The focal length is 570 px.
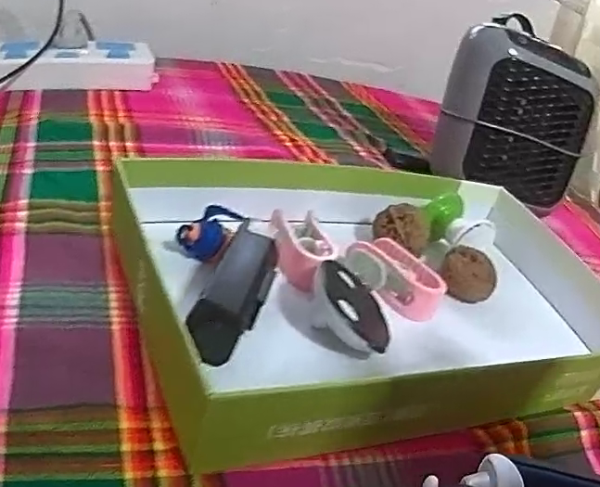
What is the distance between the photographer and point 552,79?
363mm

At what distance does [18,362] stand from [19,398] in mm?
17

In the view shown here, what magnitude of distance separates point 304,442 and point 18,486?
88mm

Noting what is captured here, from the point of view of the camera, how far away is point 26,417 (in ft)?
0.521

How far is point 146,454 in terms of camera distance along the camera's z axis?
160 millimetres

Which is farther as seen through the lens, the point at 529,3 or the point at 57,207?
the point at 529,3

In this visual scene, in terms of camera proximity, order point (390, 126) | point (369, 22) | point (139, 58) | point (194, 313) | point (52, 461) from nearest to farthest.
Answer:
1. point (52, 461)
2. point (194, 313)
3. point (139, 58)
4. point (390, 126)
5. point (369, 22)

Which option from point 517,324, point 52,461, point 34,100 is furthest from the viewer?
point 34,100

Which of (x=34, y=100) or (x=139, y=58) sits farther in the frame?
(x=139, y=58)

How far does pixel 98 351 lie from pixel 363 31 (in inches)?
23.27

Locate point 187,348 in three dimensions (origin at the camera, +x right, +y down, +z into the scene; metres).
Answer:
(-0.031, 0.029, 0.154)

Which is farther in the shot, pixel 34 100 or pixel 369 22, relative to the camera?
pixel 369 22

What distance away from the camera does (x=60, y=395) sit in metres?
0.170

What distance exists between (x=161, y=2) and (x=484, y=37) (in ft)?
1.203

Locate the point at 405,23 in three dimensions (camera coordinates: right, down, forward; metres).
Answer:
(0.140, -0.283, 0.685)

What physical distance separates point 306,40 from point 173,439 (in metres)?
0.580

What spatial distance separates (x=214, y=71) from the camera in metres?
0.538

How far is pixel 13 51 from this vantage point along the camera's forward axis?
41.2 centimetres

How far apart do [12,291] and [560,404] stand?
241 millimetres

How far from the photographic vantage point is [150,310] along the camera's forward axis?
0.190 metres

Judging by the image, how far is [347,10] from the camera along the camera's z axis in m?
0.654

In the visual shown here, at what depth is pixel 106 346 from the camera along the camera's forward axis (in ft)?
0.634

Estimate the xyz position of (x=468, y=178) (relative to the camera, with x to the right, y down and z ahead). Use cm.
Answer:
(11.8, -4.9, 39.1)
